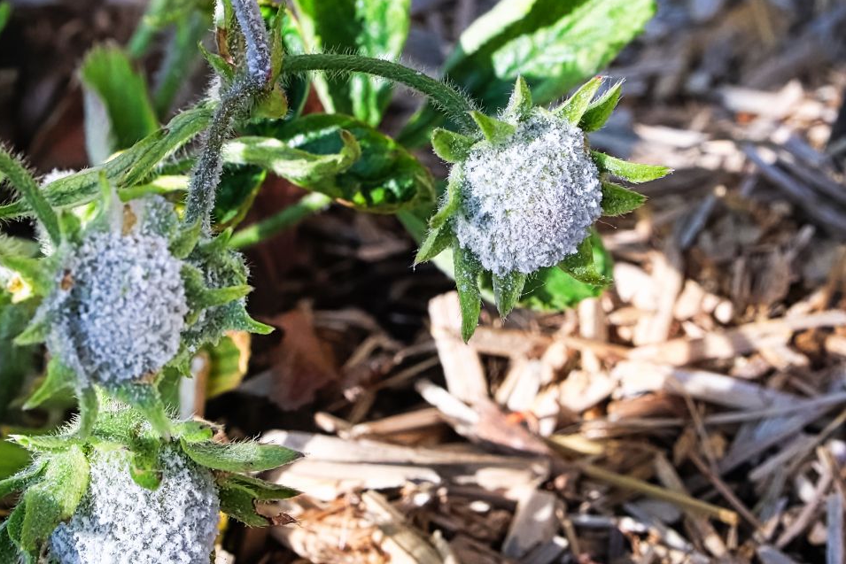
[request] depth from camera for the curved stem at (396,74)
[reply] 7.5 inches.
